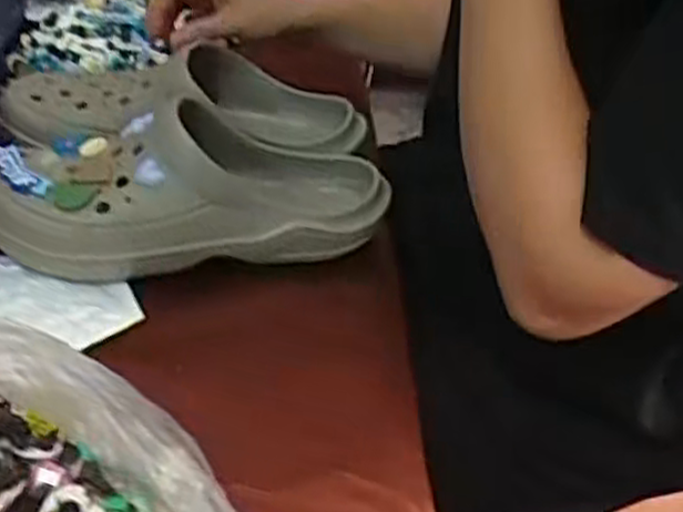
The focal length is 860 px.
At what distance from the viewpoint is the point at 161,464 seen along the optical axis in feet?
1.436

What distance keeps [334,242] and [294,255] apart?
3.0cm

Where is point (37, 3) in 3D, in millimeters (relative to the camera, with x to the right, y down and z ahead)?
(-337, -280, 948)

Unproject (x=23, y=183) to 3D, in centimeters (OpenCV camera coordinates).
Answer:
(-22.2, -5.1, 59.8)

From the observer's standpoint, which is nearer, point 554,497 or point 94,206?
point 94,206

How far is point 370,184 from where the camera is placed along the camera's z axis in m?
0.660

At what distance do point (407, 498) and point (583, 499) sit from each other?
0.850 feet

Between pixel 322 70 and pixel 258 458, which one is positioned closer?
pixel 258 458

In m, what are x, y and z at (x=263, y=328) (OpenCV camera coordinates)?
(-0.053, 0.049, 0.584)

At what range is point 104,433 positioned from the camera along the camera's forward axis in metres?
0.431

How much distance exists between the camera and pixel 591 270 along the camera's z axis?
0.482 m

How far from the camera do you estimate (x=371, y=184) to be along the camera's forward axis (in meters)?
0.659

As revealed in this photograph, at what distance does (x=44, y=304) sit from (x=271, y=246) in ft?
0.529

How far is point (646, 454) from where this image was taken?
661 mm

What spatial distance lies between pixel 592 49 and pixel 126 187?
320 millimetres

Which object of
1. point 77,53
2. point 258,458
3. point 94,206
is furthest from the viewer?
point 77,53

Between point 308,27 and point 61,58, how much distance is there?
248mm

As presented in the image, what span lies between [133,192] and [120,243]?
1.42 inches

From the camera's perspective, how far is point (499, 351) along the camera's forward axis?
661mm

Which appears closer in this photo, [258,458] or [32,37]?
[258,458]

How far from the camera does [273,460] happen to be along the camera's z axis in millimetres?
489

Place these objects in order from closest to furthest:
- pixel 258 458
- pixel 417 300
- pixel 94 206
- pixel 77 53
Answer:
pixel 258 458, pixel 94 206, pixel 417 300, pixel 77 53

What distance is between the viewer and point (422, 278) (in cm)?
69.0
